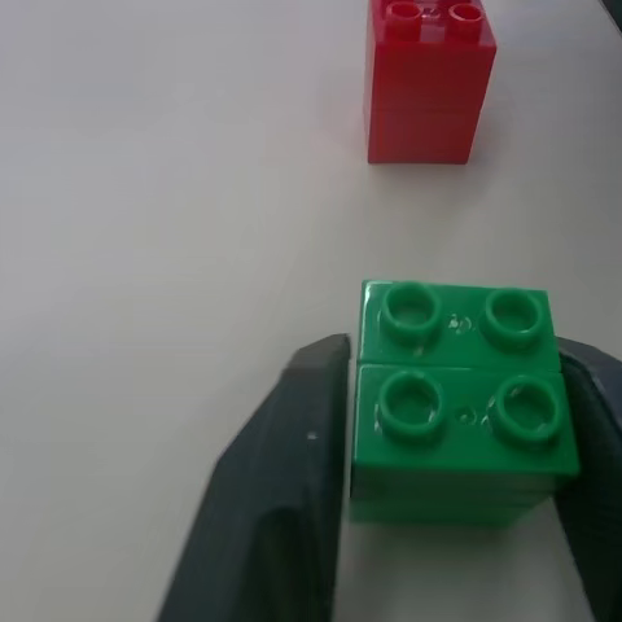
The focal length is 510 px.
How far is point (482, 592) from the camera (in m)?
0.084
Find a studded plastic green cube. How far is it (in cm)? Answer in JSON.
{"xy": [463, 403], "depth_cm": 7.6}
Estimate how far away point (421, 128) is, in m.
0.137
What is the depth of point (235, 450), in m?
0.067
